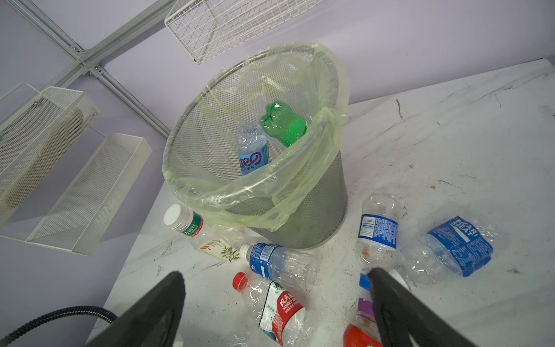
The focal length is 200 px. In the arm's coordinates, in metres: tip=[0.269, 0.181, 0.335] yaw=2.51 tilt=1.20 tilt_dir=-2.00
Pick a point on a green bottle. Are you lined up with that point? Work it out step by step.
Green bottle: pixel (284, 123)
Where the gripper would land, going straight down: (357, 317)
Gap right in the picture ~ -0.038 m
Gap up in the picture ~ 0.265 m
Picture right, in the arm's axes = (cos(yaw), sin(yaw)) = (cos(2.51), sin(2.51)) = (-0.807, 0.590)
Picture up, in the arm's axes = (-sin(yaw), cos(yaw)) = (-0.590, -0.807)
Move = gap right * picture right + gap up * picture up = -0.038 * (-0.807, 0.590) + 0.265 * (-0.590, -0.807) = (-0.126, -0.236) m
Target = tip + move = (0.269, 0.181) + (-0.126, -0.236) = (0.143, -0.055) m
Length of the move = sqrt((-0.126)**2 + (-0.236)**2) = 0.268 m
Lined up (within 0.02 m)? 0.268 >= 0.02, so no
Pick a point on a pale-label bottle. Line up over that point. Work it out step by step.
Pale-label bottle: pixel (253, 151)
Where the gripper would land, going straight down: (357, 317)
Gap right in the picture ~ -0.115 m
Gap up in the picture ~ 0.253 m
Picture right, in the arm's axes = (cos(yaw), sin(yaw)) = (cos(2.51), sin(2.51)) = (-0.807, 0.590)
Picture up, in the arm's axes = (-sin(yaw), cos(yaw)) = (-0.590, -0.807)
Move = gap right * picture right + gap up * picture up = -0.115 * (-0.807, 0.590) + 0.253 * (-0.590, -0.807) = (-0.056, -0.272) m
Target = tip + move = (0.269, 0.181) + (-0.056, -0.272) = (0.213, -0.091) m
Length of the move = sqrt((-0.056)**2 + (-0.272)**2) = 0.278 m
Lined up before the move (within 0.02 m)? 0.278 >= 0.02, so no
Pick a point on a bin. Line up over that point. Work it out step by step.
Bin: pixel (330, 210)
Where the gripper would land, going straight down: (357, 317)
Gap right in the picture ~ 0.001 m
Gap up in the picture ~ 0.133 m
Picture right, in the arm's axes = (cos(yaw), sin(yaw)) = (cos(2.51), sin(2.51)) = (-0.807, 0.590)
Picture up, in the arm's axes = (-sin(yaw), cos(yaw)) = (-0.590, -0.807)
Move = gap right * picture right + gap up * picture up = 0.001 * (-0.807, 0.590) + 0.133 * (-0.590, -0.807) = (-0.079, -0.107) m
Target = tip + move = (0.269, 0.181) + (-0.079, -0.107) = (0.190, 0.074) m
Length of the move = sqrt((-0.079)**2 + (-0.107)**2) = 0.133 m
Lined up before the move (within 0.02 m)? 0.133 >= 0.02, so no
